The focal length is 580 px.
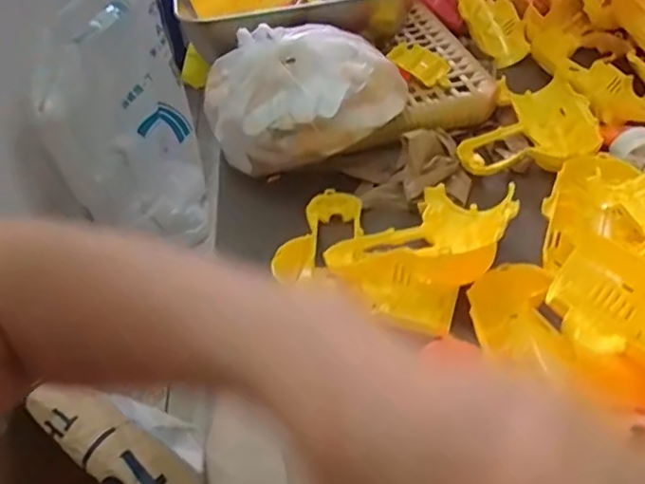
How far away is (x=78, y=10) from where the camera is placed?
112.3 cm

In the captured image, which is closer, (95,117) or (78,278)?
(78,278)

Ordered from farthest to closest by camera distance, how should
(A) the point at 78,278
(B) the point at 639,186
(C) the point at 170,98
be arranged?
(C) the point at 170,98 → (B) the point at 639,186 → (A) the point at 78,278

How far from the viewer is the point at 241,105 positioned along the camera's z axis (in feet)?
1.55

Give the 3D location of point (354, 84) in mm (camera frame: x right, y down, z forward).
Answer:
(26, -129, 477)

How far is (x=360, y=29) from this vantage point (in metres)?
0.59

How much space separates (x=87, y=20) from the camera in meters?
1.15

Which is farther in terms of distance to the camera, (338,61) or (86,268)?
(338,61)

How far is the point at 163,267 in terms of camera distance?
21.8 cm

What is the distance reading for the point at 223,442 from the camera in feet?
0.98

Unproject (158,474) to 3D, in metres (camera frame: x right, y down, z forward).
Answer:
(-0.143, 0.203, 0.505)

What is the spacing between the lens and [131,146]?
1.33 metres

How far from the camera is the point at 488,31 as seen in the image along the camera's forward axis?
0.64m

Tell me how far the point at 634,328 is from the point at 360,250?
0.606 feet

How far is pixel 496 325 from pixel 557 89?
283 millimetres

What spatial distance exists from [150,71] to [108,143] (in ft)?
0.60

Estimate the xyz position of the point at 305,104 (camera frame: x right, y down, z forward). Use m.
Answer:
(-0.013, -0.108, 0.457)

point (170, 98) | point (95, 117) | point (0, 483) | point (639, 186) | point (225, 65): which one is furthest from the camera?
point (170, 98)

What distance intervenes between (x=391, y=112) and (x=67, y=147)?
920mm

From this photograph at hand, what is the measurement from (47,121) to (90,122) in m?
0.11

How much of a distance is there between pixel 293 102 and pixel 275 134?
2.9cm

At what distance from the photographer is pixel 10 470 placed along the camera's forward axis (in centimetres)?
56.9

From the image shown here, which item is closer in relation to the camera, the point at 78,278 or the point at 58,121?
the point at 78,278
